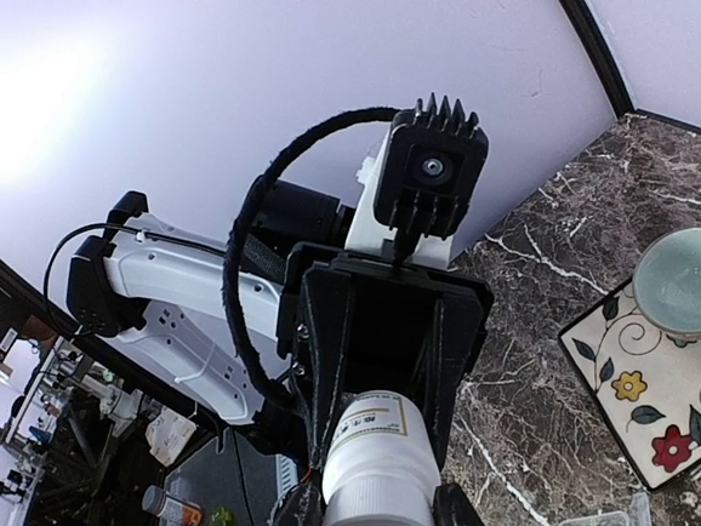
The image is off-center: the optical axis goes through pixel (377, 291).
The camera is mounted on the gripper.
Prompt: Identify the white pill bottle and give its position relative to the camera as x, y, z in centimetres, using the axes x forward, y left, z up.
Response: (9.0, -0.1, -4.2)

